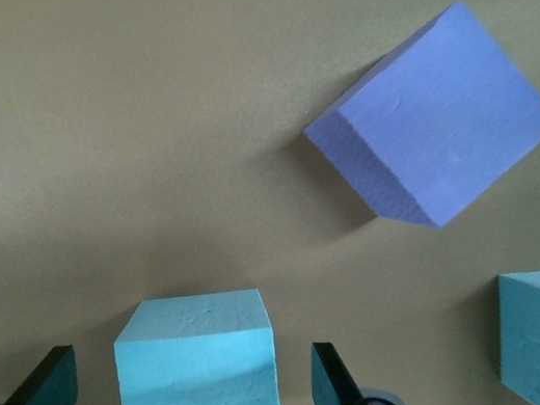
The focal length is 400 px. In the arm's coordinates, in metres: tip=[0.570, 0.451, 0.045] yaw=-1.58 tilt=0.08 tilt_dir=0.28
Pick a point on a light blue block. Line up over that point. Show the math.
Light blue block: at (198, 379)
Where the gripper would land: (194, 350)
Error right in the image ≈ 0.003 m
Error up in the image ≈ -0.003 m
Image right, in the arm's axes = (cos(yaw), sin(yaw)) = (cos(-1.58), sin(-1.58)) = (-0.009, -1.000)
Image up, in the arm's axes = (-sin(yaw), cos(yaw)) = (1.000, -0.009)
Move = error right * image right + error up * image up = 0.003 * (-0.009, -1.000) + (-0.003) * (1.000, -0.009) = (-0.003, -0.003) m
Target = tip + move = (0.570, 0.451) + (-0.003, -0.003) = (0.567, 0.448) m
Length of the move = sqrt((-0.003)^2 + (-0.003)^2) = 0.004 m
Lined up already (within 0.02 m)? 0.004 < 0.02, so yes
